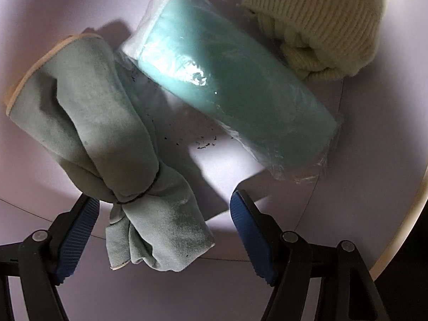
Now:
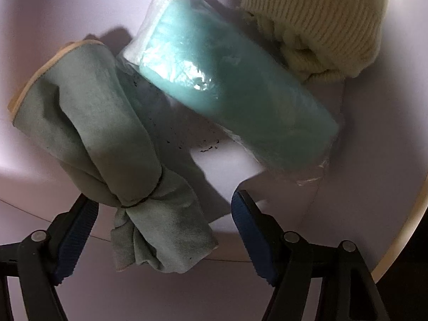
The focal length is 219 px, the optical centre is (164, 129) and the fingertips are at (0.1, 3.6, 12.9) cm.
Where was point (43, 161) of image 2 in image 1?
[38, 155]
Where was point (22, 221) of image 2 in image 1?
[15, 218]
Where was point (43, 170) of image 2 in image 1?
[38, 165]
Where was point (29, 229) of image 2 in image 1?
[27, 228]
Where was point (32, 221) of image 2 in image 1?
[25, 218]
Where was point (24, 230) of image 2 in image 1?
[19, 227]
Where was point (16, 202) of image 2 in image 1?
[9, 198]
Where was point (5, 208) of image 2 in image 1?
out of view
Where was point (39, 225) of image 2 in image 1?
[36, 224]
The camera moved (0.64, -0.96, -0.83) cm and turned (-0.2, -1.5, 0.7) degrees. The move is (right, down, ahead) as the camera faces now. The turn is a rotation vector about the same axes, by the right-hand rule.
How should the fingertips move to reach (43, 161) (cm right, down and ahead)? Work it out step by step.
In image 1: (38, 155)
Lens distortion: too large to triangulate
Depth ≈ 14.3 cm
Right of the camera ≈ -8.9 cm
Down from the camera ≈ 2.4 cm
Offset = (right, down, depth) - fingertips = (-8.9, 2.4, 14.3) - (0.1, 3.6, 12.9) = (-9.0, -1.2, 1.4) cm
Between the fingers? no
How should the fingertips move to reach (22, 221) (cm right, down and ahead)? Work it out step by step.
In image 1: (15, 218)
Lens distortion: too large to triangulate
Depth ≈ 15.5 cm
Right of the camera ≈ -12.9 cm
Down from the camera ≈ 8.4 cm
Offset = (right, down, depth) - fingertips = (-12.9, 8.4, 15.5) - (0.1, 3.6, 12.9) = (-13.0, 4.8, 2.6) cm
Between the fingers? no
